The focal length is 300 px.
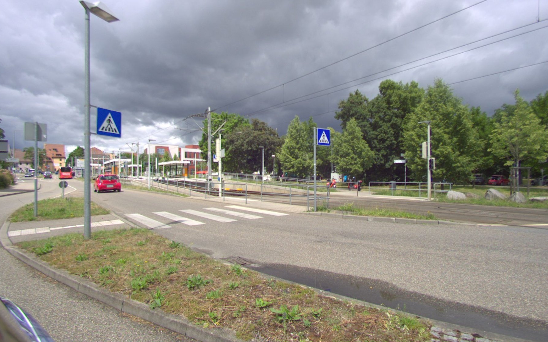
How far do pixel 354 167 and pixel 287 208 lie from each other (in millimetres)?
19473

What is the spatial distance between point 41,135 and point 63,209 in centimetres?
339

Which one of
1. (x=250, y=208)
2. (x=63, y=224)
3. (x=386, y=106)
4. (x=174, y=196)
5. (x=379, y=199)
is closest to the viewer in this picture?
(x=63, y=224)

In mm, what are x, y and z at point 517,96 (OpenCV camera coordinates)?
(13086, -3911, 16544)

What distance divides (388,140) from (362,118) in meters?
5.86

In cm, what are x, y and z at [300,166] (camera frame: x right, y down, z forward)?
(336, -52, 3840)

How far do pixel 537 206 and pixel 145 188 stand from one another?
27113 millimetres

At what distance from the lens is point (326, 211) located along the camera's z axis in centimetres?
1118

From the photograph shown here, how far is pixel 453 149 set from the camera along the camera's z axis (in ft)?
80.9

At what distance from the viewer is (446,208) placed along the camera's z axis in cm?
1271

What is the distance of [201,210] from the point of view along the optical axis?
42.2ft

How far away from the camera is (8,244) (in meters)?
6.69

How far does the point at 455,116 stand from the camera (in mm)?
25220

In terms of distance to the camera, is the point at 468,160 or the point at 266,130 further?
the point at 266,130

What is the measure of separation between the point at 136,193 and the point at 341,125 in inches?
1157

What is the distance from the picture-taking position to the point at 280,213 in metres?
11.2

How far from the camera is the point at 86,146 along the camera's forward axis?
6.22 metres

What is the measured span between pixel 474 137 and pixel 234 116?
1588 inches

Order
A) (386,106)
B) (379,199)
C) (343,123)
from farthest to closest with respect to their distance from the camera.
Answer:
(343,123), (386,106), (379,199)

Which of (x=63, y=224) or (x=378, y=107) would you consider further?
(x=378, y=107)

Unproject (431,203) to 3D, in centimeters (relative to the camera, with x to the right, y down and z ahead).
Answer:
(786, 158, 1534)

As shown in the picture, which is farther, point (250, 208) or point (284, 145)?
point (284, 145)

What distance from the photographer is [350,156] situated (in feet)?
103
